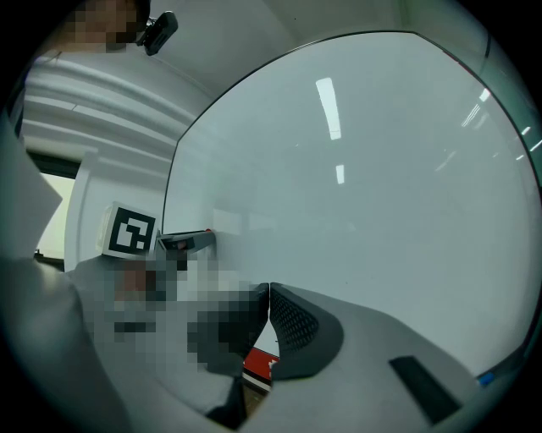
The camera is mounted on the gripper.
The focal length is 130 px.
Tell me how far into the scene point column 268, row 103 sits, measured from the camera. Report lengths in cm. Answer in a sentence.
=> The camera is 22.8 cm from point column 268, row 103.
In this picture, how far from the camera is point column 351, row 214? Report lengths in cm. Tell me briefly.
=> Close to 13.5 cm.
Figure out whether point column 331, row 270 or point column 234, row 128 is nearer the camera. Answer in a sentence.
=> Point column 331, row 270 is closer to the camera.
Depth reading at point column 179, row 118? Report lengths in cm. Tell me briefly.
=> Estimated at 68.3 cm.
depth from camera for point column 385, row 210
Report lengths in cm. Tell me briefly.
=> 11.4 cm or so.
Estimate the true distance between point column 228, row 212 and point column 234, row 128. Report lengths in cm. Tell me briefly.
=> approx 22.0 cm
